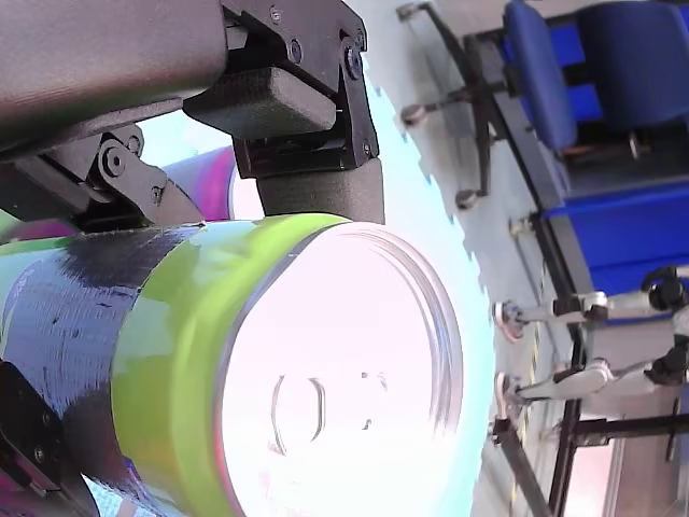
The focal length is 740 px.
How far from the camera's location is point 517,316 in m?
2.35

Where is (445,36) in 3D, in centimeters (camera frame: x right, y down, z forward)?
(45.4, -78.4, 202.7)

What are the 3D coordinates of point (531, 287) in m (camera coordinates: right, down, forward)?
(0.885, -0.034, 2.606)

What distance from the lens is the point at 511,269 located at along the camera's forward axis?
2.44 m

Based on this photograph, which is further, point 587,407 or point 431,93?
point 587,407

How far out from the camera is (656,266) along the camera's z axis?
2.85 metres

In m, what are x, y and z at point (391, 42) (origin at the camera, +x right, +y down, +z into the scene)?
(0.272, -0.713, 1.925)

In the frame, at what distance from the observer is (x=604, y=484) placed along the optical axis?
261.4cm

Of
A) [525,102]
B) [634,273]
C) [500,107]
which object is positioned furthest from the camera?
[634,273]

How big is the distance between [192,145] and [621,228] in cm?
273.5

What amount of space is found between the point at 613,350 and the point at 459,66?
1749 millimetres

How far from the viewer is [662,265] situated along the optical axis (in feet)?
9.25

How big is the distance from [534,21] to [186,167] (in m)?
1.94

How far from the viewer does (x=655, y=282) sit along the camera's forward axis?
6.675 ft

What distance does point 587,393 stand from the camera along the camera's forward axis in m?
2.10

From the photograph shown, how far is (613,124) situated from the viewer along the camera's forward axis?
2.04 meters

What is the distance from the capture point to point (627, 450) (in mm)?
2735

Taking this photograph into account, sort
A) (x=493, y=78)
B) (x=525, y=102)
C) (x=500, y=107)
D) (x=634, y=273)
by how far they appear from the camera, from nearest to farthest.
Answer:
(x=525, y=102) → (x=493, y=78) → (x=500, y=107) → (x=634, y=273)

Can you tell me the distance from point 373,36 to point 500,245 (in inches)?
35.38

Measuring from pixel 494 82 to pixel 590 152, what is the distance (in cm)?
89.1

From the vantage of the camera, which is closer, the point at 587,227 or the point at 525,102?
the point at 525,102

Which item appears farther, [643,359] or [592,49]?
[643,359]

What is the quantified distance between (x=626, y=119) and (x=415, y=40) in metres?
0.71
